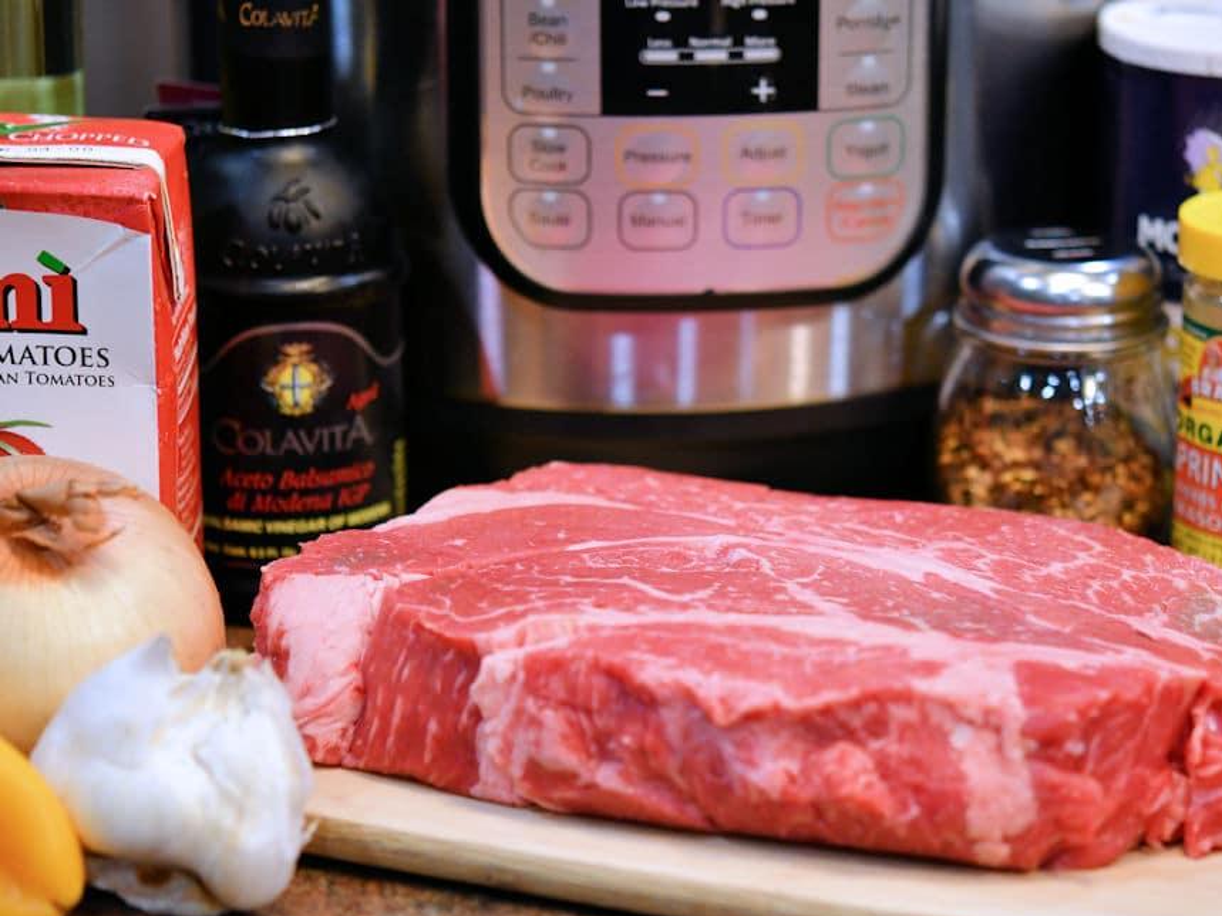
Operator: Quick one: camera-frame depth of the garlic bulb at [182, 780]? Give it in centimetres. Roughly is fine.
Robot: 71
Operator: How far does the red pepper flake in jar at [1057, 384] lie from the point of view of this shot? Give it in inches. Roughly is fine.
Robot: 35
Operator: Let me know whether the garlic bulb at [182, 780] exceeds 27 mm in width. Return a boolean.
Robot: True
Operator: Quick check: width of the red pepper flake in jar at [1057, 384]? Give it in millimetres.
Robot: 64
